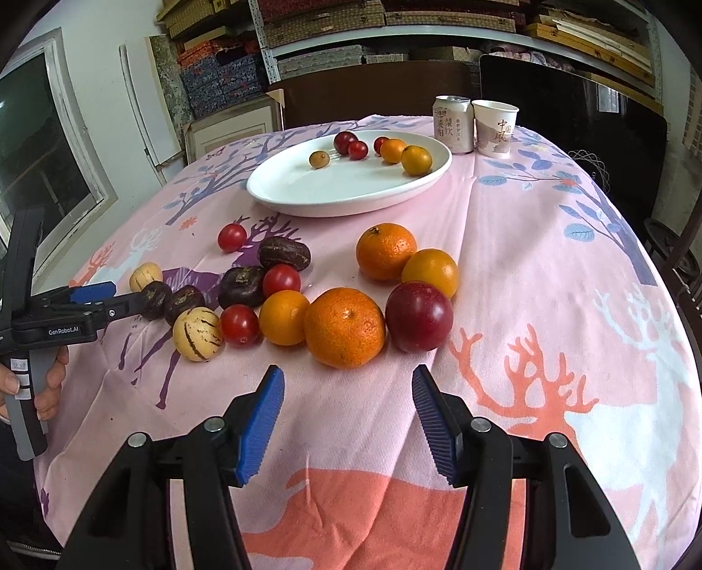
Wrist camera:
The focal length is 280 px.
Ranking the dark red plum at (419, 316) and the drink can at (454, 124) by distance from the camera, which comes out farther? the drink can
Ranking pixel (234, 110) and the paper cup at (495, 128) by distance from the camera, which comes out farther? pixel (234, 110)
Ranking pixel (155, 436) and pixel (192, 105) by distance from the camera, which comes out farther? pixel (192, 105)
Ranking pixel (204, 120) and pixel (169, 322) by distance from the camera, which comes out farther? pixel (204, 120)
